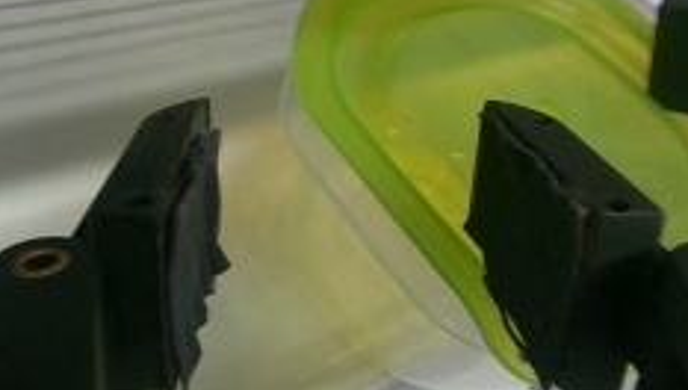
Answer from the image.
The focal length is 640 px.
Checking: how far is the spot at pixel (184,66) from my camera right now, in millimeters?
182 mm.

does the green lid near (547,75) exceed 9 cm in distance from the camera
Yep.

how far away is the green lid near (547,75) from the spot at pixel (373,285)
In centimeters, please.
6.5 cm.

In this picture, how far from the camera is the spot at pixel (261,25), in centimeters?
20.4 cm.

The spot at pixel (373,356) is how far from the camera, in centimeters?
15.5 cm.

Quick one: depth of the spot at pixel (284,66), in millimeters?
197 mm.

